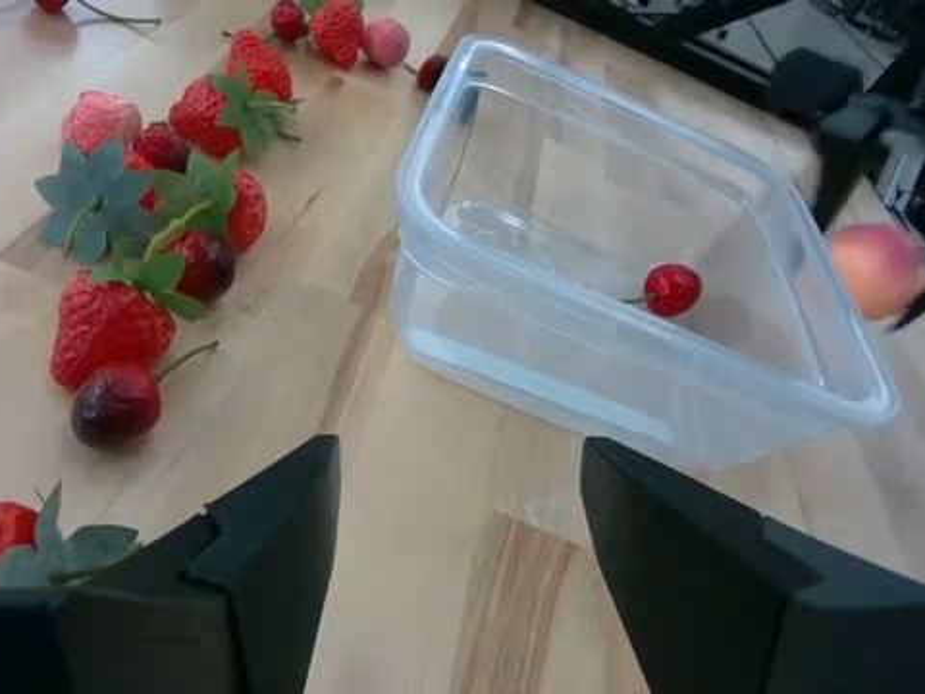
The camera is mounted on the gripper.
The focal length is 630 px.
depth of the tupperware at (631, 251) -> 34.5 centimeters
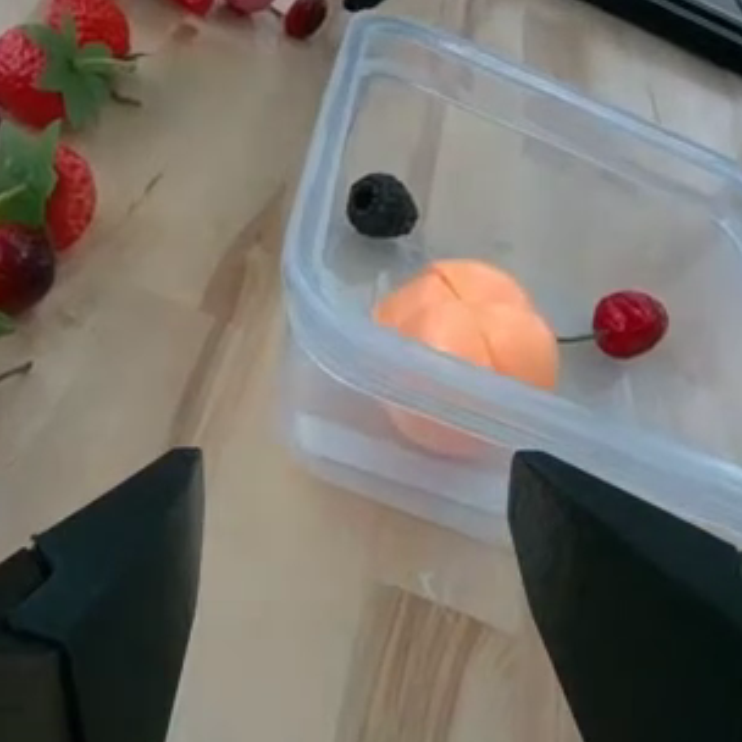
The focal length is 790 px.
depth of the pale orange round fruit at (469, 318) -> 20.8 centimeters
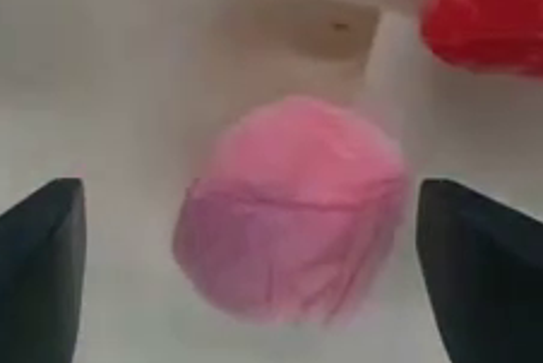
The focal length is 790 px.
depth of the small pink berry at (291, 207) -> 10.1 centimeters
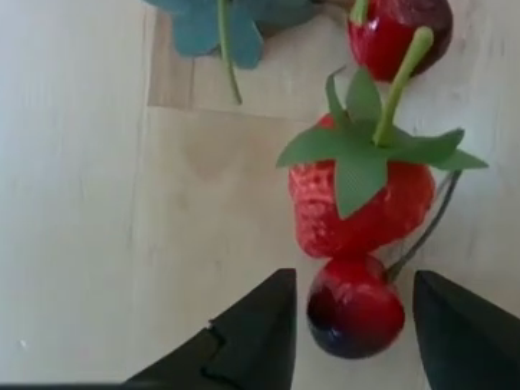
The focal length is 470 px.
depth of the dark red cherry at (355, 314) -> 9.8 centimeters
